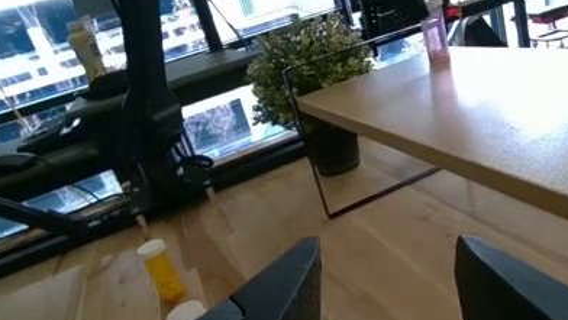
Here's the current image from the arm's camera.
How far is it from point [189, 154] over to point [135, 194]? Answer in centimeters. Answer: 10.3 centimeters.
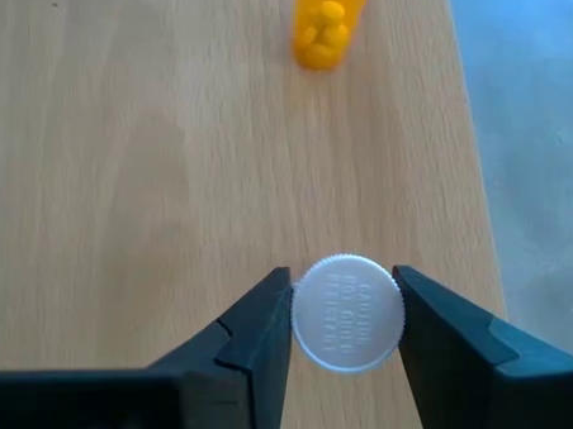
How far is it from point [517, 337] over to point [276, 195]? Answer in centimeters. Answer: 10.3 centimeters.
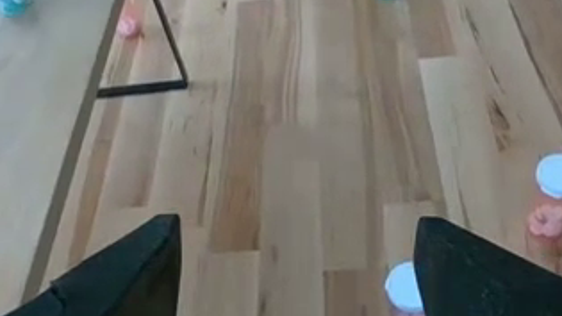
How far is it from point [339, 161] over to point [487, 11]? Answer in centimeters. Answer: 20.6 centimeters.
